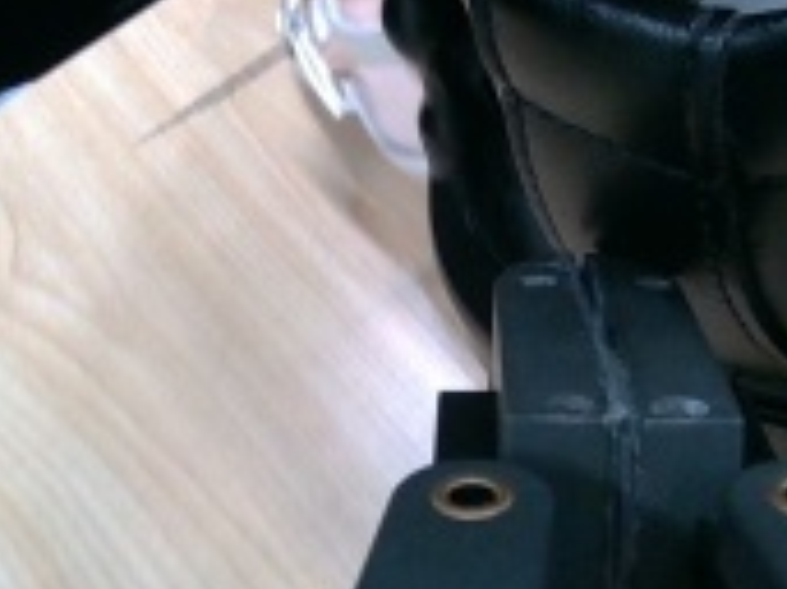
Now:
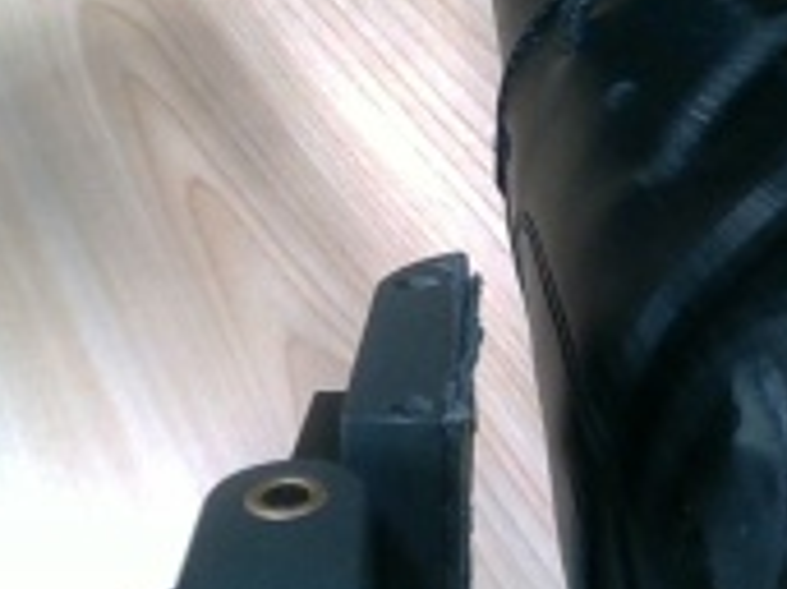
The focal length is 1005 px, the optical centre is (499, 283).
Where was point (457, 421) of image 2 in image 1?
on the gripper
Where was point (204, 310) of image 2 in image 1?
out of view
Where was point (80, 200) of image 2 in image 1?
out of view
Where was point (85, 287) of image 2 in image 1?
out of view
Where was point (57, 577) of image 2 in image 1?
out of view
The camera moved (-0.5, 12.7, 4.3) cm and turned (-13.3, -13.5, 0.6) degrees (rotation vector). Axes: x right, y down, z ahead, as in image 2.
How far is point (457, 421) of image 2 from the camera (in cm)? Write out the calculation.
In image 1: it moves with the camera, so can't triangulate
Estimated depth ≈ 7.7 cm
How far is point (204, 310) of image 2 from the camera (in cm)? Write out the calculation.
In image 1: out of view, so can't triangulate
Estimated depth ≈ 24.4 cm
